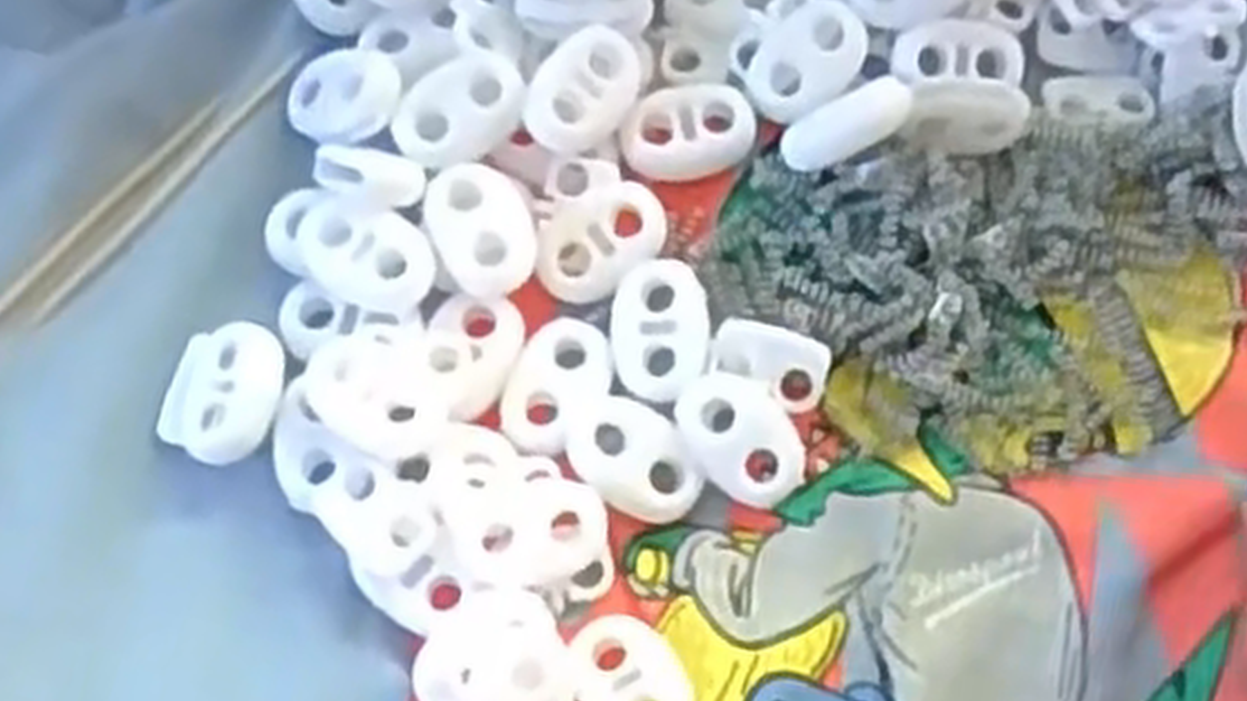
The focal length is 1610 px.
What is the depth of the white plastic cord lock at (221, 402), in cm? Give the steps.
Edge pixels: (254, 323), (199, 461)
Physical size ~ 2.3 cm
Size in pixels = sqrt((254 - 199)**2 + (461 - 323)**2) = 149 px
Distance = focal length * physical size / size in pixels = 1610 * 2.3 / 149 = 24.9 cm
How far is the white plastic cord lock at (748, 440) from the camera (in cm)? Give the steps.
Edge pixels: (701, 376), (784, 500)
Physical size ~ 2.3 cm
Size in pixels = sqrt((784 - 701)**2 + (500 - 376)**2) = 149 px
Distance = focal length * physical size / size in pixels = 1610 * 2.3 / 149 = 24.9 cm
